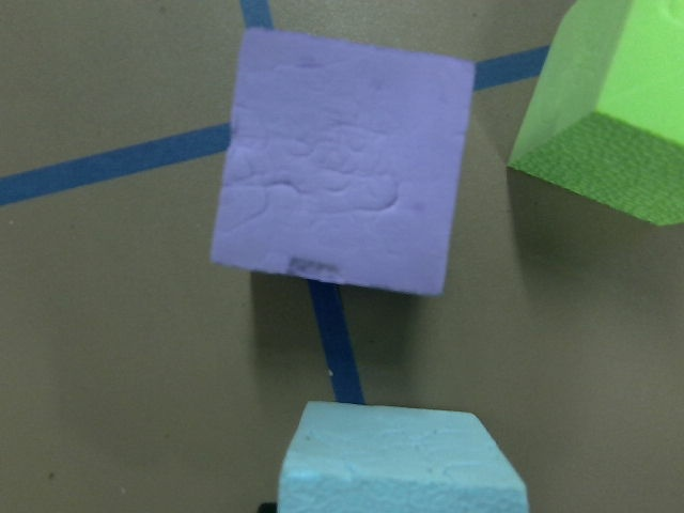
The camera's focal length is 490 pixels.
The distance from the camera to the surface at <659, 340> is 0.178 meters.
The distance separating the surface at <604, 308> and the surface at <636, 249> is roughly 0.025 meters.
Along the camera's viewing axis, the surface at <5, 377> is 0.177 meters out.
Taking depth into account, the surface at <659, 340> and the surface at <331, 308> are 0.120 meters apart.
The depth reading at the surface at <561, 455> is 0.177 meters.
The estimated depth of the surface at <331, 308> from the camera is 0.178 meters.
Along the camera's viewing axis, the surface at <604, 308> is 0.179 meters out.
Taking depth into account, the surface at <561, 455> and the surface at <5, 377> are 0.202 meters apart.
